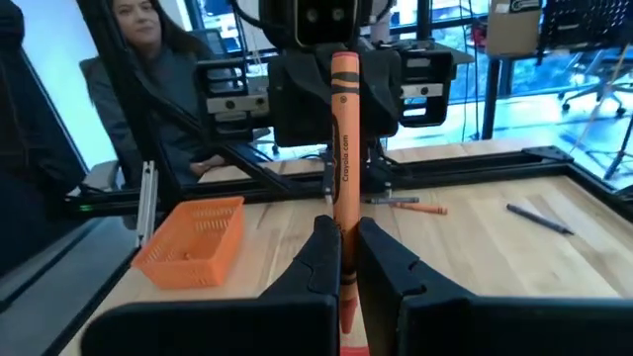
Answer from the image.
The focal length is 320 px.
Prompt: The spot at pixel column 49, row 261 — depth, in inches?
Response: 77.5 inches or so.

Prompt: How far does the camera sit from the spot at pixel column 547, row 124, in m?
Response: The camera is 2.929 metres from the spot at pixel column 547, row 124.

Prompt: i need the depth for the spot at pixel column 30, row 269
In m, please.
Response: It's 1.916 metres away.

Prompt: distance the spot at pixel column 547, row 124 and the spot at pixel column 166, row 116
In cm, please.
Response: Straight line: 335.9 centimetres.

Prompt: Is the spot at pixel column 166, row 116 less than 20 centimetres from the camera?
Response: no

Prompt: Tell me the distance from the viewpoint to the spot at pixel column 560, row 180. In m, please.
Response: About 0.545 metres from the camera.

